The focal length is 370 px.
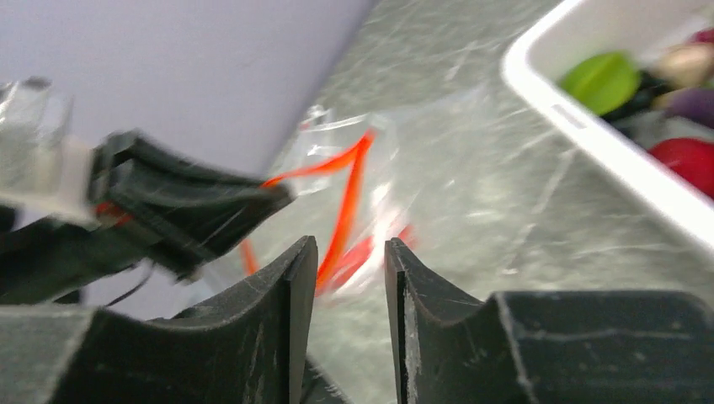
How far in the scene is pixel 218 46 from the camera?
62.0cm

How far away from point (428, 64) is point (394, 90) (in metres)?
0.073

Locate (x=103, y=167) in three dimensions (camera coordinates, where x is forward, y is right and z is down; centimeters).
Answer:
(22.6, -16.2, -2.1)

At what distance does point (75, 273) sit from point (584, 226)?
471 millimetres

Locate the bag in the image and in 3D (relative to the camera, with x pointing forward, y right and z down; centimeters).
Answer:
(396,160), at (58.7, 5.2, -6.4)

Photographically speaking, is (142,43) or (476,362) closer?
(476,362)

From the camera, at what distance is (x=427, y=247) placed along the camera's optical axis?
49.9cm

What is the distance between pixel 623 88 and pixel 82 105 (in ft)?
2.277

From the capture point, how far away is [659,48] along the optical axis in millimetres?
412

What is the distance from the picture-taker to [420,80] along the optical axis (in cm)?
62.2

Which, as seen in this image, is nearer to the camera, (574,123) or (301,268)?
(301,268)

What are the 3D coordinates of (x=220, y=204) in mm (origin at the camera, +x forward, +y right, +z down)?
(263, -103, 3)

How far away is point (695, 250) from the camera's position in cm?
34.7

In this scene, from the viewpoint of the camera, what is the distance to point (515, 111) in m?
0.505

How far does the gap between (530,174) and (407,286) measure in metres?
0.423

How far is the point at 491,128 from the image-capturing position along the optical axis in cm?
51.6

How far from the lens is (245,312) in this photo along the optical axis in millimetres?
73

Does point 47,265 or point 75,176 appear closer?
point 75,176
